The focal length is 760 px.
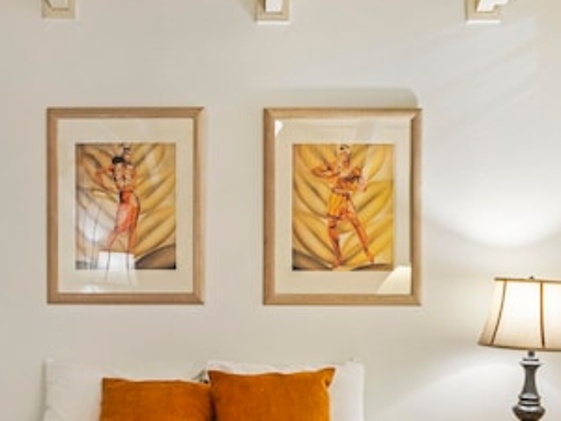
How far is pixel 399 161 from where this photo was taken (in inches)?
124

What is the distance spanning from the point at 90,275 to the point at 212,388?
71 centimetres

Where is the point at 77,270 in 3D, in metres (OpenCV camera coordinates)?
(-0.82, 0.24, 3.02)

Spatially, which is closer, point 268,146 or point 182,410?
point 182,410

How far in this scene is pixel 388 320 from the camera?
308cm

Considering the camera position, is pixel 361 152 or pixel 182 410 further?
pixel 361 152

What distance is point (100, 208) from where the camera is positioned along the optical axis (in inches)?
120

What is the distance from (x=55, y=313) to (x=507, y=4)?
2.23 meters

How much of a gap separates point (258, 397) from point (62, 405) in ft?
2.57

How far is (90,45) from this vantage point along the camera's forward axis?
10.3ft

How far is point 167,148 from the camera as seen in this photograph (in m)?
3.10

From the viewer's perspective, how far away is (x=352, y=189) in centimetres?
312

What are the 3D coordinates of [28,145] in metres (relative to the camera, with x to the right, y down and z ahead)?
(-1.03, -0.27, 3.07)

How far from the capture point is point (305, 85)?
10.4ft

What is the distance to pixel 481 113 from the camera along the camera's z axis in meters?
3.19

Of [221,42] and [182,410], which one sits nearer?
[182,410]

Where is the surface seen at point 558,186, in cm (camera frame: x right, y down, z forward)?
(112, -9, 317)

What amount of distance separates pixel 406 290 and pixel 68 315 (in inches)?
54.2

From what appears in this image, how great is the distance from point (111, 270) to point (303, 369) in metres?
0.87

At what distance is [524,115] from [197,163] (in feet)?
4.42

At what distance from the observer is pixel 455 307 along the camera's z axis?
3.10m
